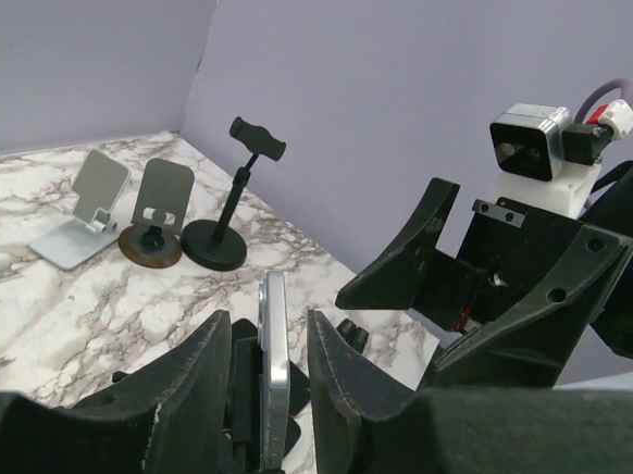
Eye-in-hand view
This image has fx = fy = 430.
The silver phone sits 1.1 cm from the gripper's fingertips.
